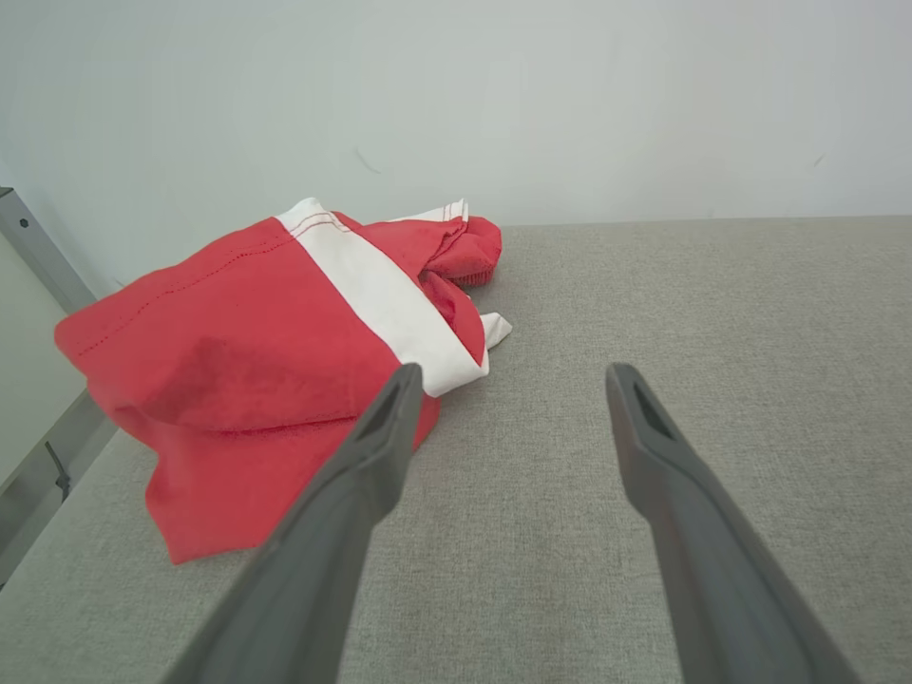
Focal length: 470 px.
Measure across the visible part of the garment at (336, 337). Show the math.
Physical size ≈ 23.4 cm
Edge pixels: (142, 441), (500, 251)
Apparent size = √((500 - 142)² + (441 - 251)²) = 405 px
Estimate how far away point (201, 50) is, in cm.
51.5
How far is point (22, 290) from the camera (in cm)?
63.1
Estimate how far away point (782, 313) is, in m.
0.31
